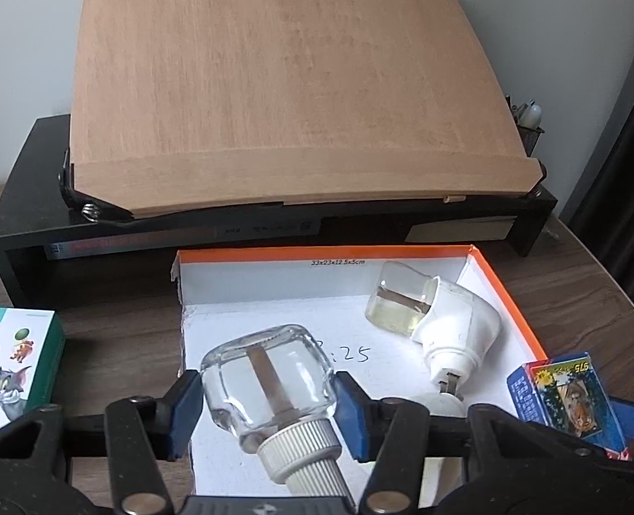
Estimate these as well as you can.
The range from the camera to pixel 413,350 is 287 mm.
Measured in 3D, the distance from pixel 58,302 to pixel 512,509 is 304 mm.
Pixel 58,302 appears at a camera distance of 260 mm.
The actual distance between pixel 433,306 and pixel 413,350 is close to 45 mm.
In camera coordinates, pixel 269,249 has a depth of 271 mm.
Pixel 512,509 has a depth from the camera of 53 mm.
The estimated depth of pixel 389,310 from the camera is 286 mm.
